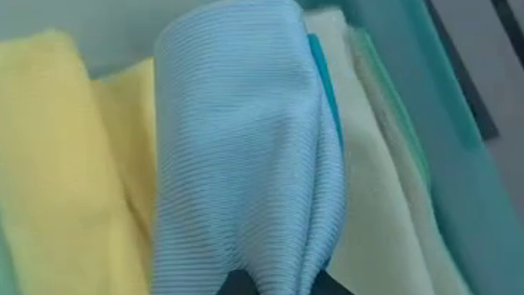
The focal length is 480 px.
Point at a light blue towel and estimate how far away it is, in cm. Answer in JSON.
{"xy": [252, 197], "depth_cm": 10.3}
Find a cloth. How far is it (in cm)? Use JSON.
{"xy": [45, 114], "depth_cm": 16.7}
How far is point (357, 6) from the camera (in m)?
0.207
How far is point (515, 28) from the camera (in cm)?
154.3
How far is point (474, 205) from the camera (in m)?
0.193
